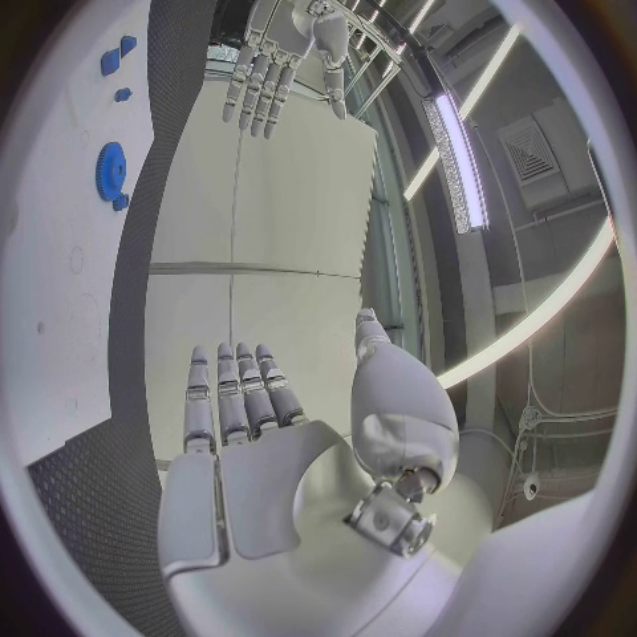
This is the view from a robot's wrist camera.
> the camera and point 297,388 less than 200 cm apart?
Yes
